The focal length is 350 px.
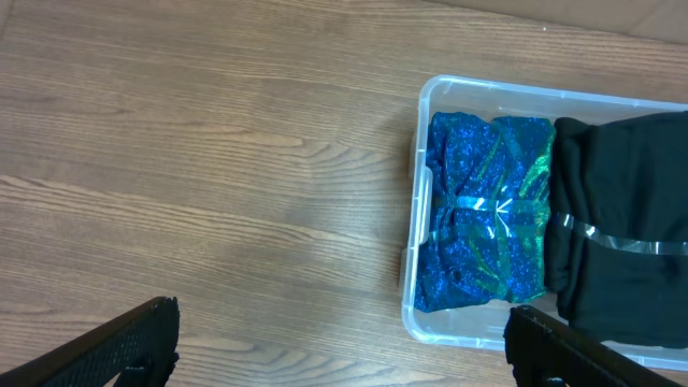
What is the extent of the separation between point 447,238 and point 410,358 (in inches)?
7.53

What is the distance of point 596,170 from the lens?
0.366 meters

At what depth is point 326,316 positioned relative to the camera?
46.2cm

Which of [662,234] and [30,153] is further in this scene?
[30,153]

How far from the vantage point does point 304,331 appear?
0.458m

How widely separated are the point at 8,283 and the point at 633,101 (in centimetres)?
80.4

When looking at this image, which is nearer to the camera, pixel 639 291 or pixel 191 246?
pixel 639 291

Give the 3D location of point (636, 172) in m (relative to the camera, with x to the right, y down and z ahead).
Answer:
(0.307, -0.023, 0.364)

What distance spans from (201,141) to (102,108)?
0.155 meters

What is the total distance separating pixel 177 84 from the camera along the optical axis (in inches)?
19.98

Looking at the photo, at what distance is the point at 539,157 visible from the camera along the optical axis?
1.257 ft

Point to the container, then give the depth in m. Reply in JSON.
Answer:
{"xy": [415, 215], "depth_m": 0.356}

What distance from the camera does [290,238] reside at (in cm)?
47.7

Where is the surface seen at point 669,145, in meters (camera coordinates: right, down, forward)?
(0.339, -0.052, 0.362)

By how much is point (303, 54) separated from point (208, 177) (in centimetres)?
22.9

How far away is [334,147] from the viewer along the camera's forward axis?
49.8 cm

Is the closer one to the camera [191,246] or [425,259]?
[425,259]

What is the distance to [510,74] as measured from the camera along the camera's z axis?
20.53 inches
